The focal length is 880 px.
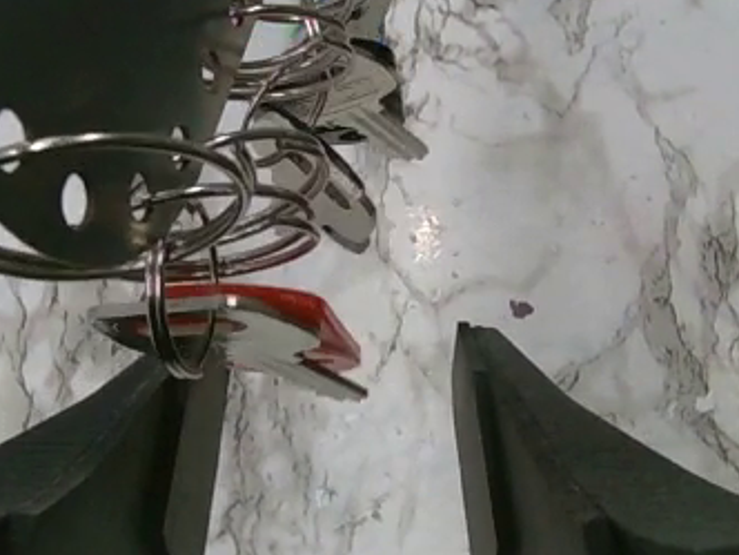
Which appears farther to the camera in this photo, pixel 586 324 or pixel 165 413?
pixel 586 324

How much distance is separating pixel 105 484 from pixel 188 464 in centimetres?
3.6

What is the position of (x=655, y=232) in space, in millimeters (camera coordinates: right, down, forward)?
(115, -18, 348)

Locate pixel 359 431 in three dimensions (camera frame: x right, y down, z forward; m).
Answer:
(-0.004, 0.059, 0.343)

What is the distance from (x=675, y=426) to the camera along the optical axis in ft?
1.056

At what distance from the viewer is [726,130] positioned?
0.357m

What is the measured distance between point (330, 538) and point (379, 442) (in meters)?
0.040

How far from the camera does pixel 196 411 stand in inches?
5.05

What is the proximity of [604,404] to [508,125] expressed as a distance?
126 millimetres

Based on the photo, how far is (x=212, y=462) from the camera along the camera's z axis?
144 mm

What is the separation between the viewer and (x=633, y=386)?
33.0cm

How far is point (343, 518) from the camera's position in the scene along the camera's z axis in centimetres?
33.3

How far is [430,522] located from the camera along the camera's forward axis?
0.326 metres

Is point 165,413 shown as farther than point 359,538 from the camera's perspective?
No

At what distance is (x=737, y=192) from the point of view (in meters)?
0.348

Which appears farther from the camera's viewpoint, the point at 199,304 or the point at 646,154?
the point at 646,154

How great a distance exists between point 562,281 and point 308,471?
0.408 ft

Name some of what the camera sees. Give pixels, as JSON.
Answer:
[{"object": "red-headed key", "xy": [252, 337]}]
